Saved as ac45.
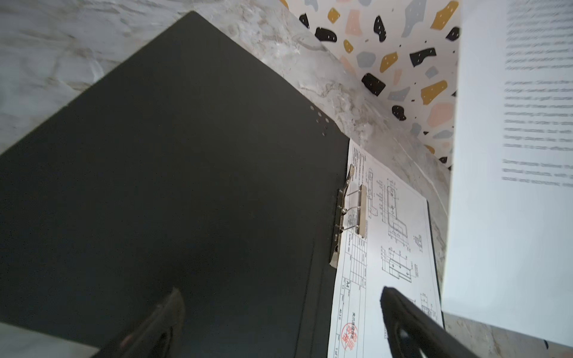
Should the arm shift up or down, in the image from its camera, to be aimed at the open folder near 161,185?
Up
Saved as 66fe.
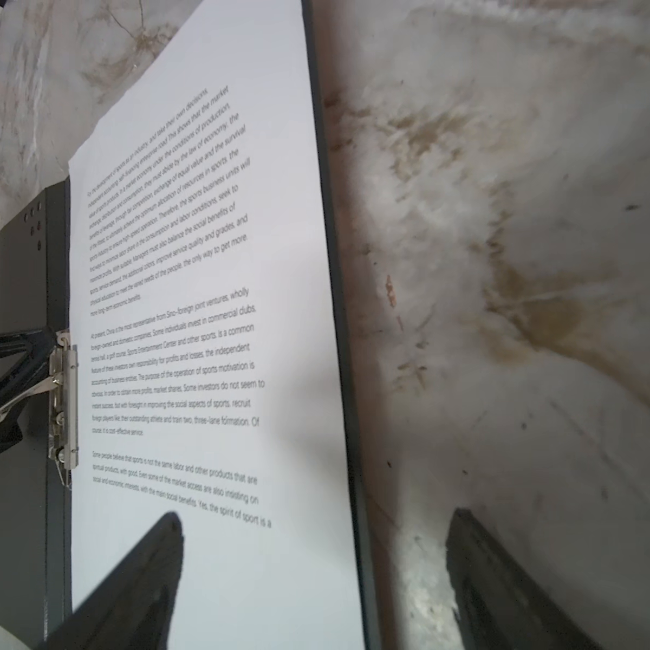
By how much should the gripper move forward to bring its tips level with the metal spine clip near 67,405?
0.126m
